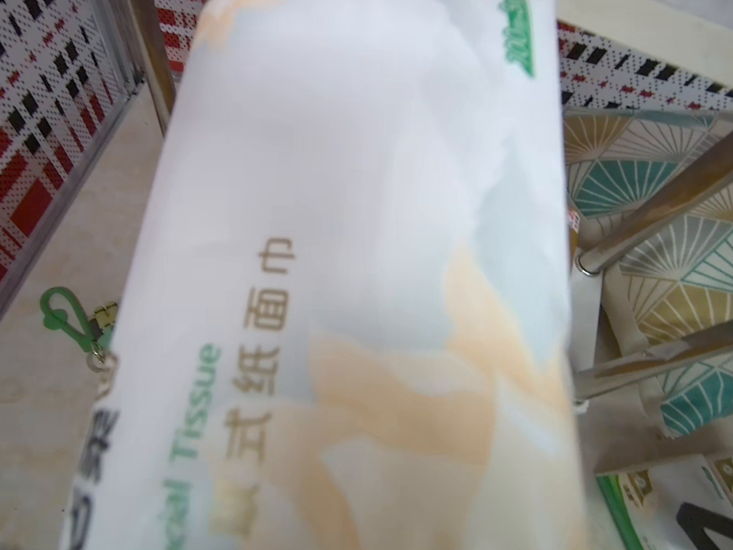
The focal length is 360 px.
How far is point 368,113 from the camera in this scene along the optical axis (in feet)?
0.237

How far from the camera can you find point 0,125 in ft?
1.204

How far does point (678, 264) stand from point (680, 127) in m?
0.179

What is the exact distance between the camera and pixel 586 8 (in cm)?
15.7

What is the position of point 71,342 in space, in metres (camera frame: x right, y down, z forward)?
(-0.320, 0.069, 0.349)

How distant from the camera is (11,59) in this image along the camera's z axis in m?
0.367

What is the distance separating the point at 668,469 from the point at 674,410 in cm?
6.1

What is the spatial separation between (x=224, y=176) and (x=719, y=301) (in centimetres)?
47.9

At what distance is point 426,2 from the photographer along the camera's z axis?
82 mm

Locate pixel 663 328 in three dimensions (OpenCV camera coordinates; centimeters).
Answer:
(28.8, 5.0, 40.2)

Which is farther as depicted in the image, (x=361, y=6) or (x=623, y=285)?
(x=623, y=285)

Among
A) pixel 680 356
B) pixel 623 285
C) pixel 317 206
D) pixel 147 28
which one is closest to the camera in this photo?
pixel 317 206

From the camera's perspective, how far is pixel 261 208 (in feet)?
0.212

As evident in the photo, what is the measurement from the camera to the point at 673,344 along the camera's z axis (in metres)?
0.299

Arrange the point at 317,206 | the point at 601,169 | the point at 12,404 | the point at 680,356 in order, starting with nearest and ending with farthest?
the point at 317,206
the point at 680,356
the point at 12,404
the point at 601,169

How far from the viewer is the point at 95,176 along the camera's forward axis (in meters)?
0.448

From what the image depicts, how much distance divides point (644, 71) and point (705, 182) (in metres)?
0.350

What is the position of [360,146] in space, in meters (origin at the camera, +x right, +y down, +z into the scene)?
(-0.002, -0.023, 0.070)

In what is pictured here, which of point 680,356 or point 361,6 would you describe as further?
point 680,356

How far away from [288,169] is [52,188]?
0.596 metres

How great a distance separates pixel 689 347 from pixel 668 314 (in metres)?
0.138

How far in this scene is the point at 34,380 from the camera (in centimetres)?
32.4
